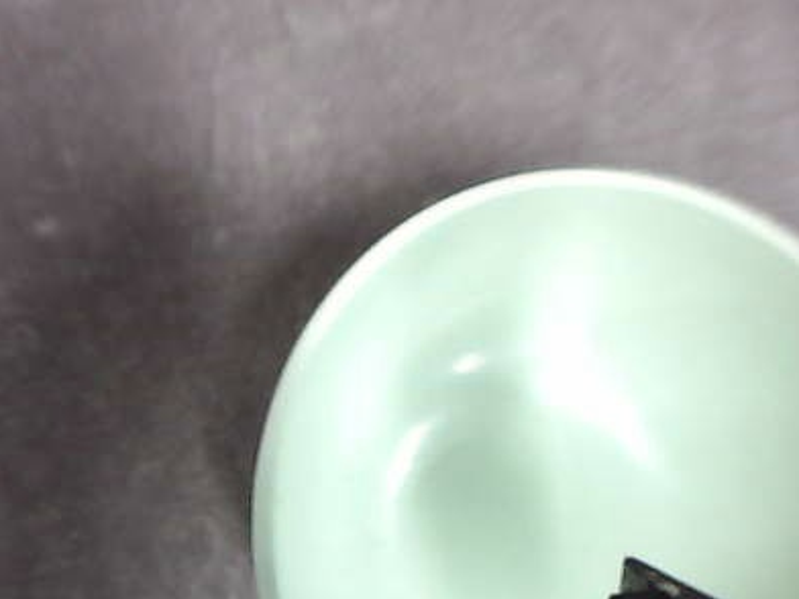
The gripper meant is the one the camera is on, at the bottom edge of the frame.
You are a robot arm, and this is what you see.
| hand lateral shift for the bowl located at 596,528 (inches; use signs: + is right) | +2.7 |
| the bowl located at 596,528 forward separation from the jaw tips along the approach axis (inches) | 3.1 |
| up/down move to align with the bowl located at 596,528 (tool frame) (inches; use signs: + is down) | +1.2 |
